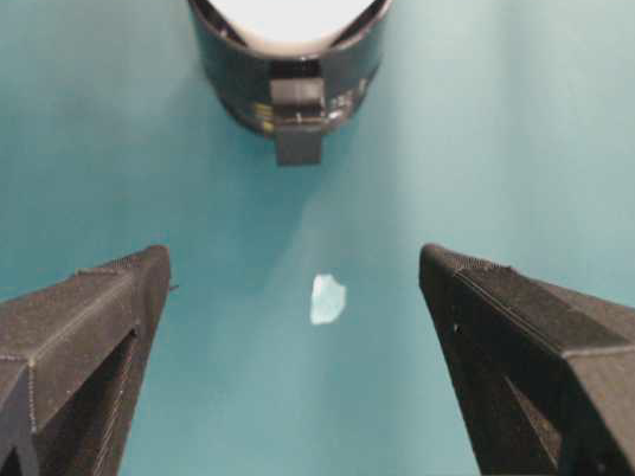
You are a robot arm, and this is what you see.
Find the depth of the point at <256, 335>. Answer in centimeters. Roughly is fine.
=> About 28cm
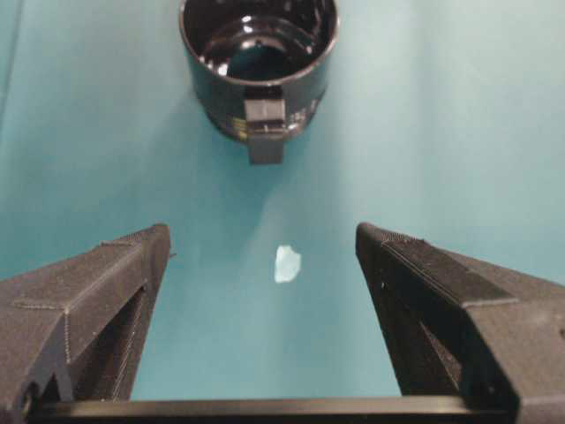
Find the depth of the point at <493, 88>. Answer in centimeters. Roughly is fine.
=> About 32cm
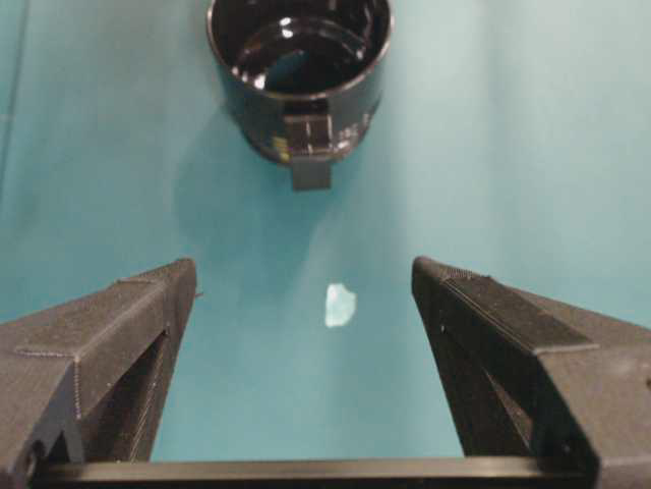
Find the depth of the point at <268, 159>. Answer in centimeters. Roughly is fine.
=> About 30cm
